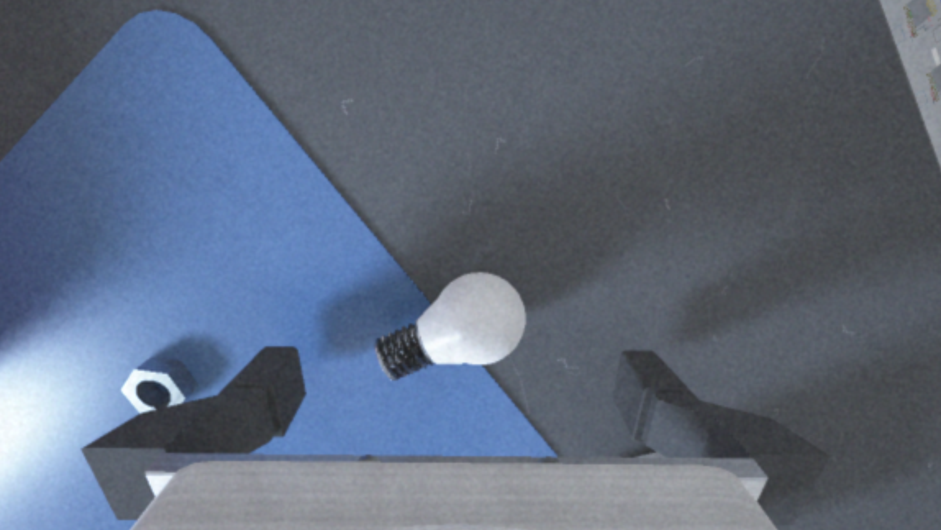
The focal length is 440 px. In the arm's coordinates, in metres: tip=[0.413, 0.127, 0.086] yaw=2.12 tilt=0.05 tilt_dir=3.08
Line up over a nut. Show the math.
Nut: pixel (151, 391)
Going straight down, the gripper lands at: (459, 354)
Gap right in the image ≈ -0.098 m
Gap up in the image ≈ -0.011 m
Image right, in the arm's axes = (cos(yaw), sin(yaw)) = (cos(2.12), sin(2.12)) = (-0.522, 0.853)
Image up, in the arm's axes = (-sin(yaw), cos(yaw)) = (-0.853, -0.522)
Move = gap right * image right + gap up * image up = -0.098 * (-0.522, 0.853) + (-0.011) * (-0.853, -0.522) = (0.061, -0.078) m
Goal = tip + move = (0.413, 0.127) + (0.061, -0.078) = (0.474, 0.049) m
Distance to move = sqrt(0.061^2 + (-0.078)^2) = 0.099 m
Lined up already (within 0.02 m)? 0.099 >= 0.02, so no
